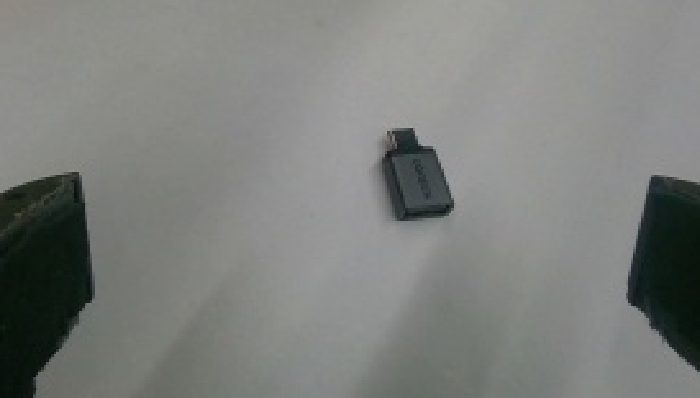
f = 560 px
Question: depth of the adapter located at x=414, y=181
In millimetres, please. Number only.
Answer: 150

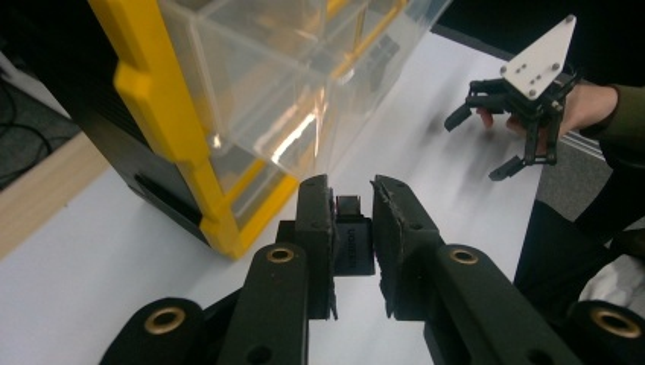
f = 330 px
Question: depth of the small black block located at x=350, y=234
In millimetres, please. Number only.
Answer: 92

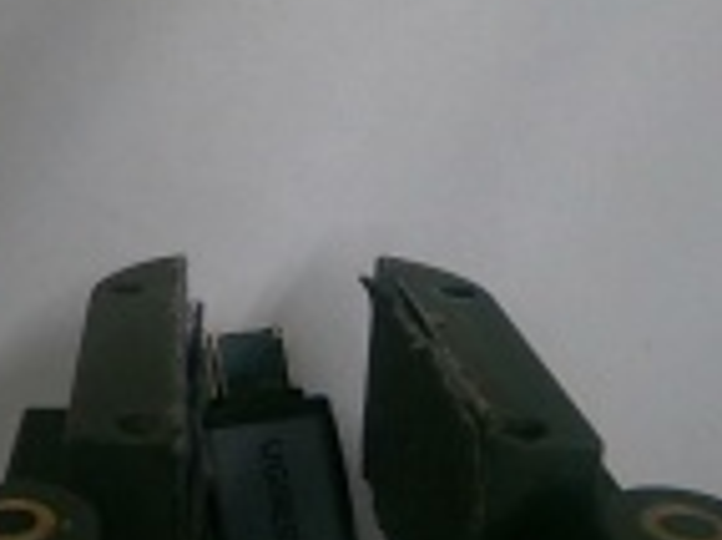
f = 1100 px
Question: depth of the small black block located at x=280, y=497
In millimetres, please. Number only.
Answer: 91

